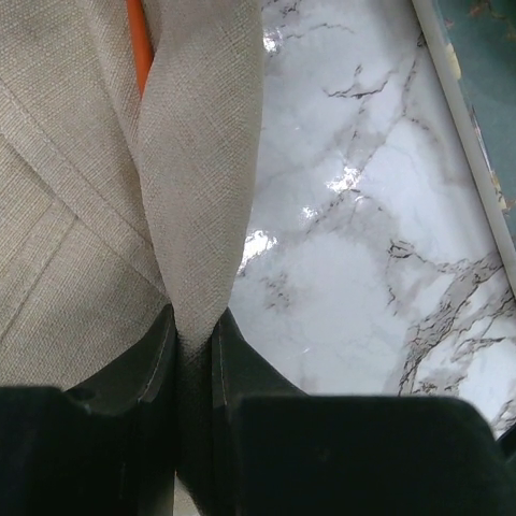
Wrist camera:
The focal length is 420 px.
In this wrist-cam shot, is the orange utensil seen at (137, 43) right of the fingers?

No

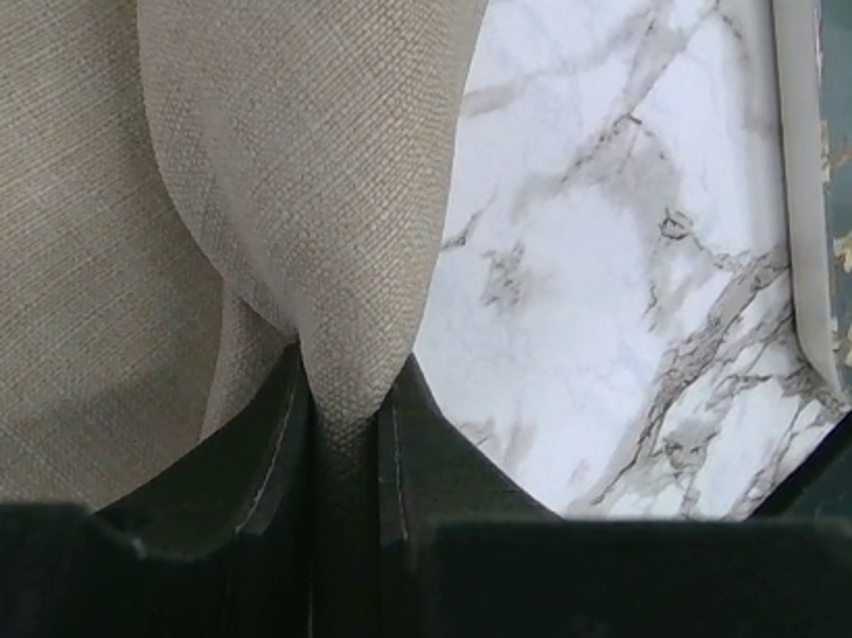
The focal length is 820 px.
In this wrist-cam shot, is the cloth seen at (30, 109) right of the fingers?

No

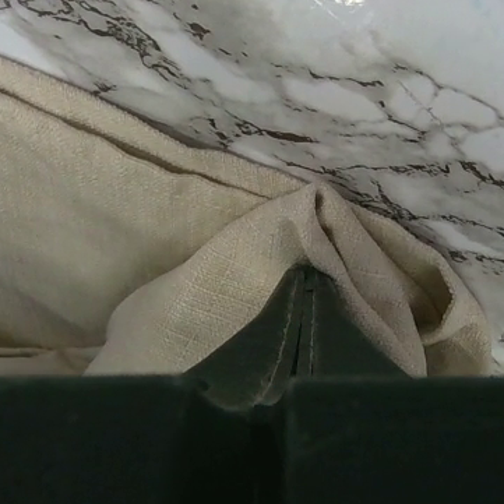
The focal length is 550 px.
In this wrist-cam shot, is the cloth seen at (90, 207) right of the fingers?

No

